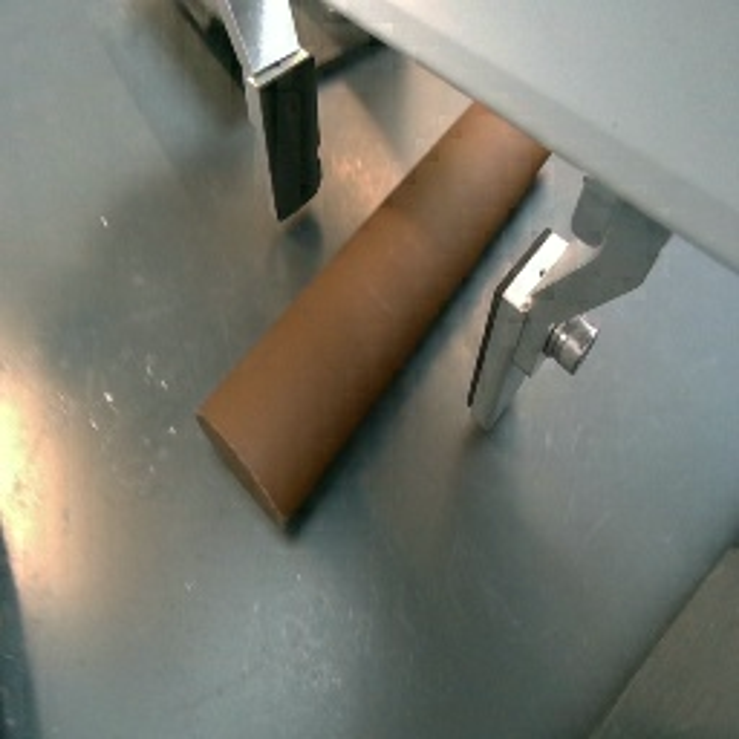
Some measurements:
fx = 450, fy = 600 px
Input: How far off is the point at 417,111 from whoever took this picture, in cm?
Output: ~20.4 cm
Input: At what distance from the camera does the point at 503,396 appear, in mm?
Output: ~129 mm
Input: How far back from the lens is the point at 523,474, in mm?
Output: ~128 mm
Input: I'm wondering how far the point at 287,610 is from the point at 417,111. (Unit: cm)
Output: ~16.8 cm
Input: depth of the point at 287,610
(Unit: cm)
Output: ~11.4 cm
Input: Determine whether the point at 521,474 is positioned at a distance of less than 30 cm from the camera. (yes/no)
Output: yes
